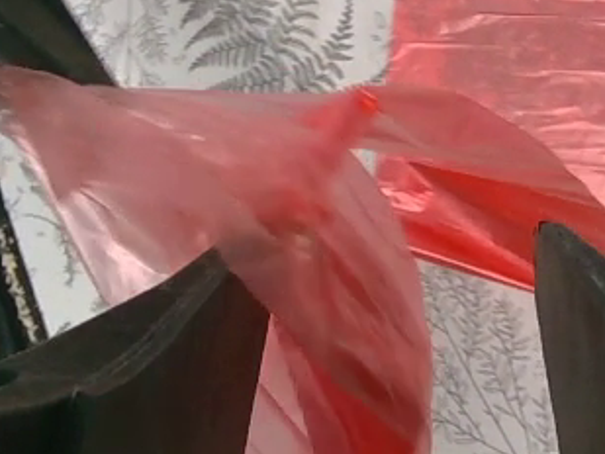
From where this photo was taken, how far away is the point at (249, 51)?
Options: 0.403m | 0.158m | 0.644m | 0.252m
0.403m
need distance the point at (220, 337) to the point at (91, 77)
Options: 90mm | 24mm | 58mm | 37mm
58mm
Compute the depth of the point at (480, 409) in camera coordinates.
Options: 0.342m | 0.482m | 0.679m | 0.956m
0.342m
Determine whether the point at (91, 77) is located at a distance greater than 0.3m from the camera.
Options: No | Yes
No
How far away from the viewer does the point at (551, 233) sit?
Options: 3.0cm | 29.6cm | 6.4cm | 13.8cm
13.8cm
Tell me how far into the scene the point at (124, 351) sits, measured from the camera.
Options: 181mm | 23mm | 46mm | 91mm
91mm
